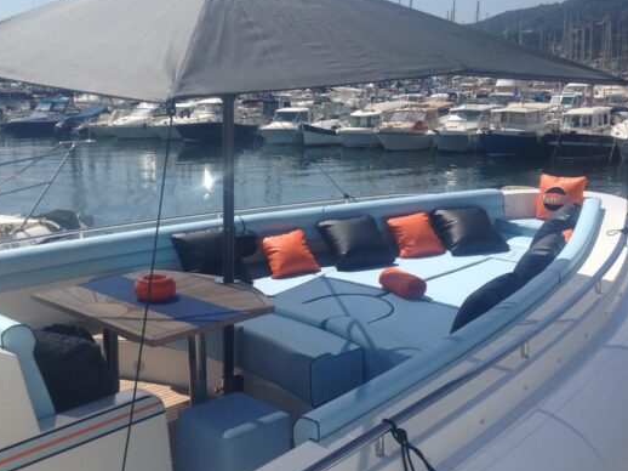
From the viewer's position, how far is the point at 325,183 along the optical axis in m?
21.9

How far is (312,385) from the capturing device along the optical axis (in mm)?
3045

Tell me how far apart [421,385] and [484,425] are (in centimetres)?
29

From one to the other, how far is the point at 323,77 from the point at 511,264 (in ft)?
12.1

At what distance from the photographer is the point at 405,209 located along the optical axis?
580 centimetres

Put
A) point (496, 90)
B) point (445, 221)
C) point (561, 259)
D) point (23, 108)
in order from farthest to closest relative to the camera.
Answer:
point (496, 90) → point (23, 108) → point (445, 221) → point (561, 259)

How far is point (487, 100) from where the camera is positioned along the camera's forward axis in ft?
131

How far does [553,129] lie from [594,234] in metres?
25.0

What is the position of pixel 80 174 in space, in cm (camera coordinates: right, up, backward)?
(-766, 201, -2200)

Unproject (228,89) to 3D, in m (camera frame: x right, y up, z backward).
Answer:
(-0.21, 0.37, -1.70)

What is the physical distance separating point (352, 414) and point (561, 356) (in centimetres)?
131

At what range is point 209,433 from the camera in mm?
2641

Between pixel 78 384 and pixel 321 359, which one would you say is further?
pixel 321 359

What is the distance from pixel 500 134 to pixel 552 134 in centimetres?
210

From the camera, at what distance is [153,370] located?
3687 mm

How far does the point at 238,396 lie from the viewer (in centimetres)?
292

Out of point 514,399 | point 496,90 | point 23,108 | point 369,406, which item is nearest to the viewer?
point 369,406

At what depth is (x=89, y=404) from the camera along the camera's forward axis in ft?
7.94

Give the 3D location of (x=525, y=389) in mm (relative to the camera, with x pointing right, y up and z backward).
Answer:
(816, -593, -2711)

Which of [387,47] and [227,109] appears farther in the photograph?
[227,109]

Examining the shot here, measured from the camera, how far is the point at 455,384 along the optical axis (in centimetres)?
232

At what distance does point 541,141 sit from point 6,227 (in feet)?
77.6

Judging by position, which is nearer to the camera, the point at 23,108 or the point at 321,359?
the point at 321,359
